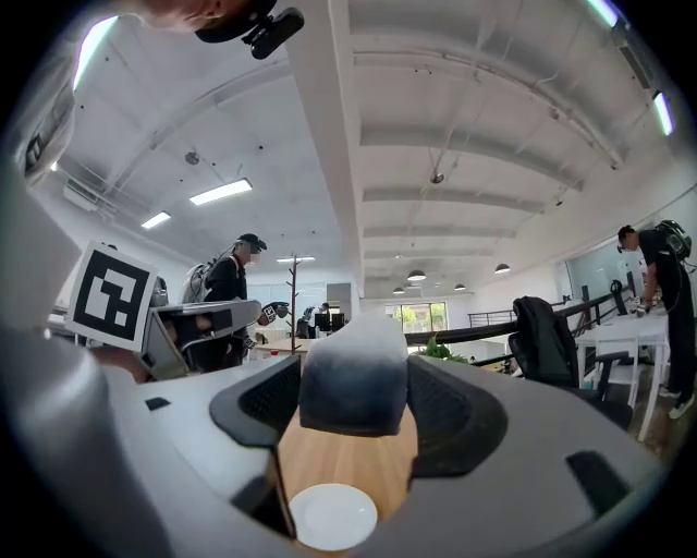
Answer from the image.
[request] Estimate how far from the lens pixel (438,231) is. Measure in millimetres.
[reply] 4519 millimetres.
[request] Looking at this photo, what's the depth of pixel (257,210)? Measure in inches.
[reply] 143 inches.
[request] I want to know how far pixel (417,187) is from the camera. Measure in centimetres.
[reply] 314 centimetres.
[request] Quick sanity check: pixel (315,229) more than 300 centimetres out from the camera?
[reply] Yes.
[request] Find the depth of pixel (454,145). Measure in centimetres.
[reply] 189 centimetres.
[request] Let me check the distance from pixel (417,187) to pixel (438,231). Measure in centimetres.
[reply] 188 centimetres.
